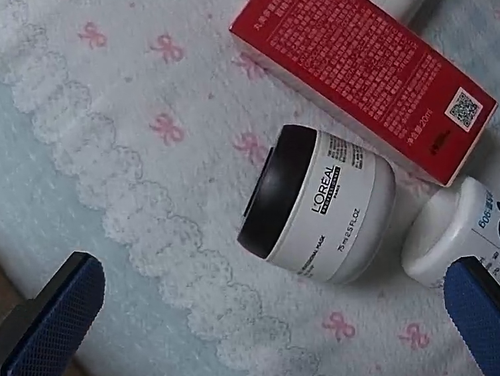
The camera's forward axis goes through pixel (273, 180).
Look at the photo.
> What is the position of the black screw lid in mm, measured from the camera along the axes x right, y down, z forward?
(-3, 23, 136)
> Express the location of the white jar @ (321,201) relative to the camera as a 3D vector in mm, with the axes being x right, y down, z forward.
(15, 19, 133)
